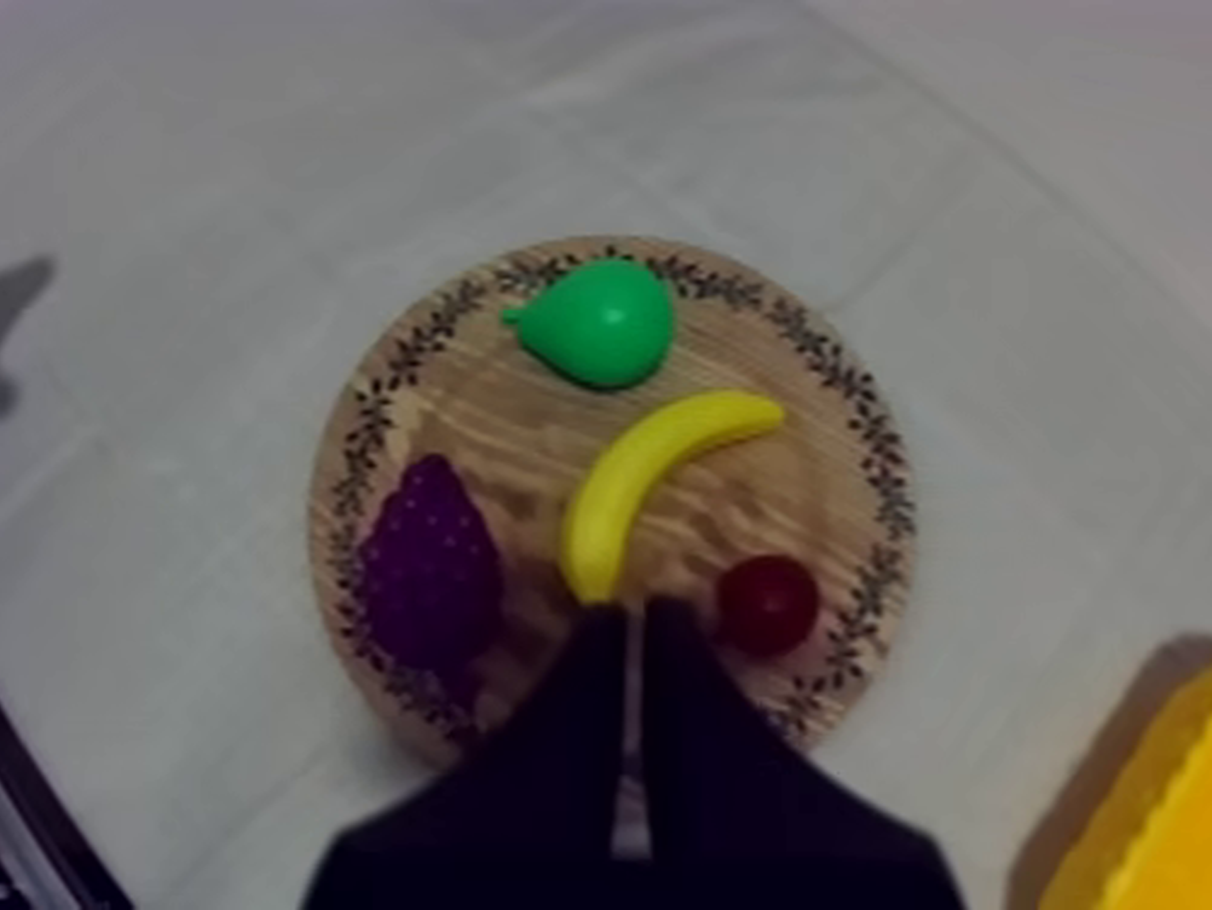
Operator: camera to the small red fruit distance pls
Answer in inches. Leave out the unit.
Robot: 16.6
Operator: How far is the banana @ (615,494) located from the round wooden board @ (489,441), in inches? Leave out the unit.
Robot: 3.2
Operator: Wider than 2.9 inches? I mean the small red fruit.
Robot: nope
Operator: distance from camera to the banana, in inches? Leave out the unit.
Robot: 17.3
